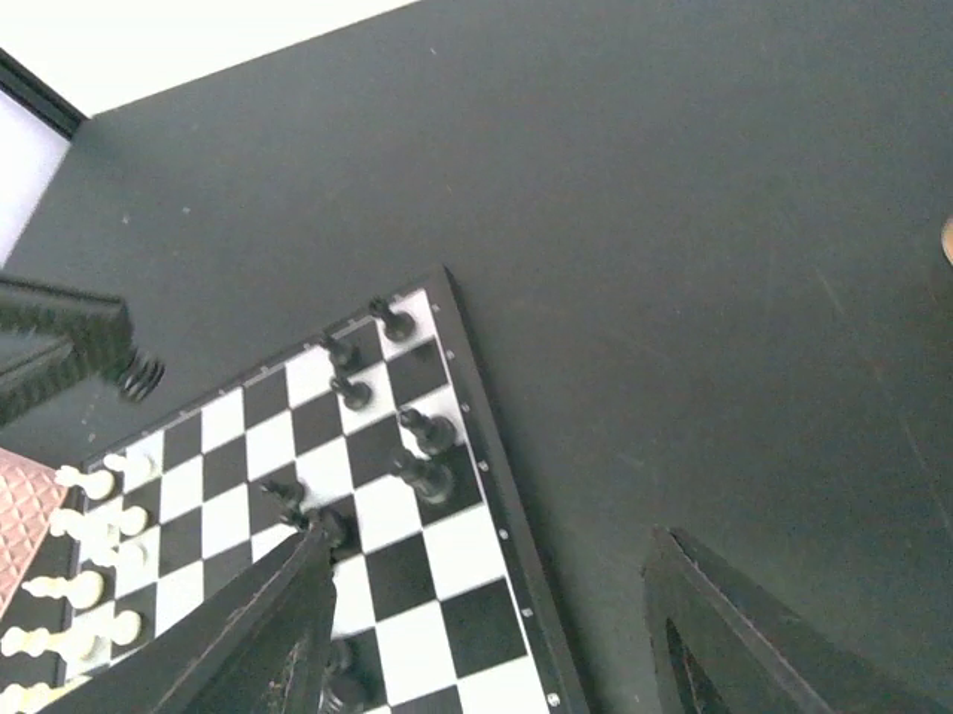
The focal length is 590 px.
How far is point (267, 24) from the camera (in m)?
0.591
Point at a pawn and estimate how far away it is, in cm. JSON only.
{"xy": [398, 323], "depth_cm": 30.7}
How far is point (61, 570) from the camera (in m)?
0.347
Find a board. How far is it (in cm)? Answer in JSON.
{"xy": [444, 616], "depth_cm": 24.0}
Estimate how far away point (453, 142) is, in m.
0.392
